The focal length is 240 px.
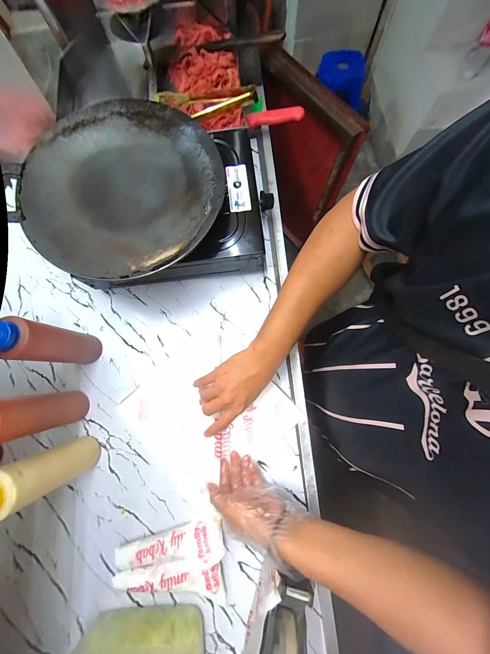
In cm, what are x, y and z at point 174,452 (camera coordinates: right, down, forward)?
(-13.1, 23.2, 45.2)

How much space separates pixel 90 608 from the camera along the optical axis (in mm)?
404

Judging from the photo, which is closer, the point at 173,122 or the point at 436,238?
the point at 436,238

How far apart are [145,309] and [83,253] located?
158 millimetres

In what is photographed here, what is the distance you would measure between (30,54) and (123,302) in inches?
32.71

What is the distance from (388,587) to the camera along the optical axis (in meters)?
0.28

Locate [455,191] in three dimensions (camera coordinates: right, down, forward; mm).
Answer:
(186, -120, 216)

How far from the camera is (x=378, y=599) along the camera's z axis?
27.6 centimetres

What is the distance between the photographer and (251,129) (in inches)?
21.65

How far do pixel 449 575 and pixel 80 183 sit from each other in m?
0.73

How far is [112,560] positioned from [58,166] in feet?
2.19

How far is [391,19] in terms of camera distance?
1.25 metres

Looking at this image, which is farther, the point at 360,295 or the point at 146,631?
the point at 360,295

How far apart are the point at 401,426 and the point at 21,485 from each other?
1.480 feet

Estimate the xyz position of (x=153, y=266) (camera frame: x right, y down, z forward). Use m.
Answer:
(-0.142, -0.093, 0.380)

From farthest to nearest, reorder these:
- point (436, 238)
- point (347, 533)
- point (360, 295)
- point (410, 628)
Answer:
point (360, 295) → point (347, 533) → point (410, 628) → point (436, 238)

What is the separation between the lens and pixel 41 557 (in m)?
0.42

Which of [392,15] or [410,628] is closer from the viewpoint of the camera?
[410,628]

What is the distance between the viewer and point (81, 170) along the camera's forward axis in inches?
16.37

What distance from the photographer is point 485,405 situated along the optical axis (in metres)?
0.18

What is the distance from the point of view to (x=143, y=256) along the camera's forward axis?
38.3 centimetres

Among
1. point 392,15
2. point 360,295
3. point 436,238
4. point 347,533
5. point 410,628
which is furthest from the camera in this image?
point 392,15

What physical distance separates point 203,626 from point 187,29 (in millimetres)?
1203
